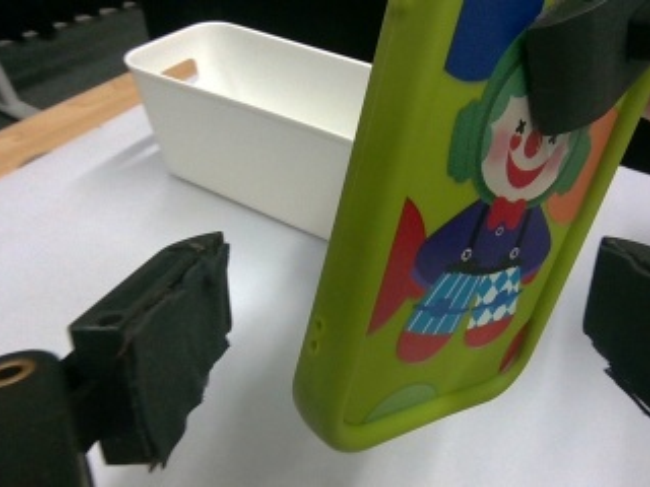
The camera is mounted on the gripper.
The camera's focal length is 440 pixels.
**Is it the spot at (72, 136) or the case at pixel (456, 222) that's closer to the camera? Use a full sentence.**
Between the spot at (72, 136) and the case at pixel (456, 222), the lens is nearest to the case at pixel (456, 222).

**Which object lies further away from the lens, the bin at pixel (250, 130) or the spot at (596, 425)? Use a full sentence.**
Of the two, the bin at pixel (250, 130) and the spot at (596, 425), the farther is the bin at pixel (250, 130).

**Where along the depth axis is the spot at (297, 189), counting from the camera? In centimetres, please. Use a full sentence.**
The distance between the lens and the spot at (297, 189) is 29.4 cm.

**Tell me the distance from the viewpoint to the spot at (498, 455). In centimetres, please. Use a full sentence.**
The range from the camera to the spot at (498, 455) is 21.6 cm.

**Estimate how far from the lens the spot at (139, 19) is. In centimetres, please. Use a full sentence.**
The spot at (139, 19) appears at a camera distance of 224.9 cm.

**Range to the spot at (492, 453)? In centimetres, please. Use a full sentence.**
The spot at (492, 453) appears at a camera distance of 21.6 cm.

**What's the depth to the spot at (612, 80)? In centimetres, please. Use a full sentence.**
The depth of the spot at (612, 80) is 6.9 cm.

